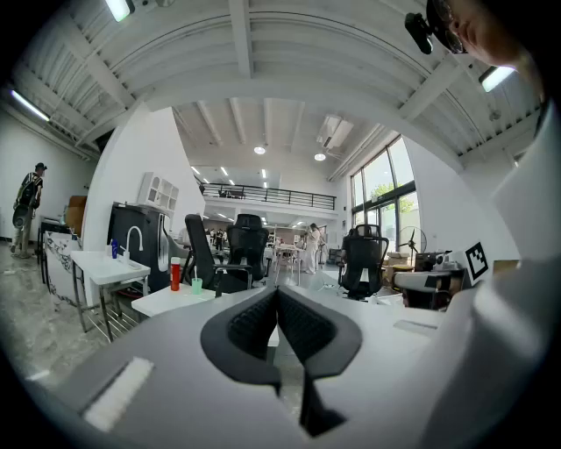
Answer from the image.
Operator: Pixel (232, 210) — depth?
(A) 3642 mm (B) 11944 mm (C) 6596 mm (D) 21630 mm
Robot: (C)
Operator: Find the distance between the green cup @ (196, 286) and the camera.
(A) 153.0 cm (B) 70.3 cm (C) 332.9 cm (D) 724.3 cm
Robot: (B)
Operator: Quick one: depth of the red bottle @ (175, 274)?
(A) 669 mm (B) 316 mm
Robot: (A)
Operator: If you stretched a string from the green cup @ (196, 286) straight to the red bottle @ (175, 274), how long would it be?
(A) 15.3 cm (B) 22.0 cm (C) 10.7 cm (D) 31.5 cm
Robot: (A)
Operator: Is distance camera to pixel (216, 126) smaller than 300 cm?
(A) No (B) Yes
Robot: (A)
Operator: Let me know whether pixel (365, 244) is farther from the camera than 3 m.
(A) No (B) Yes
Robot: (A)
